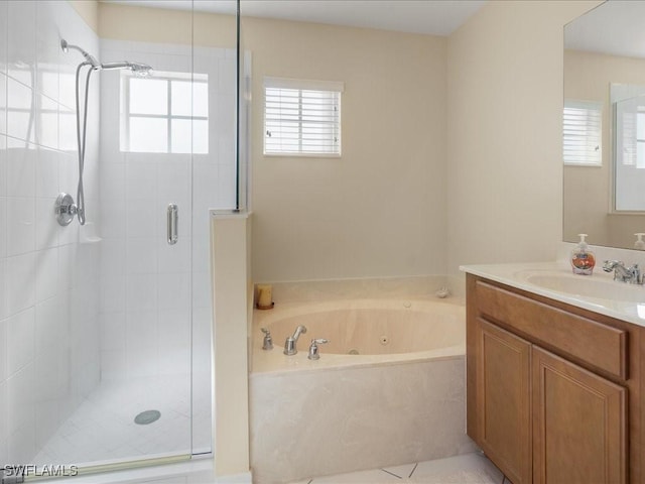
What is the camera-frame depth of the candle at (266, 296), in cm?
250.4
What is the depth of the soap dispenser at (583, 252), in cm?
160.2
